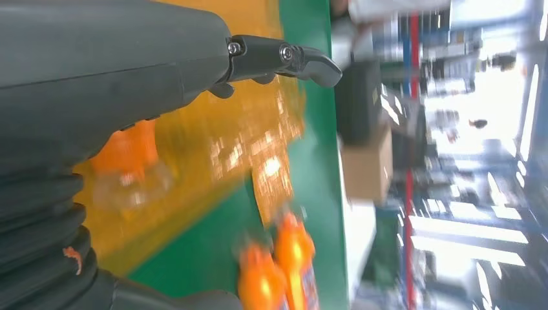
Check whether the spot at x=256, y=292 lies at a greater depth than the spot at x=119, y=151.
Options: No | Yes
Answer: Yes
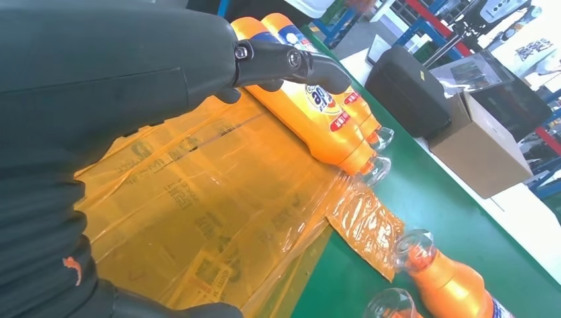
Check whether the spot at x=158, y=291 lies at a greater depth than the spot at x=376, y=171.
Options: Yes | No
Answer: No
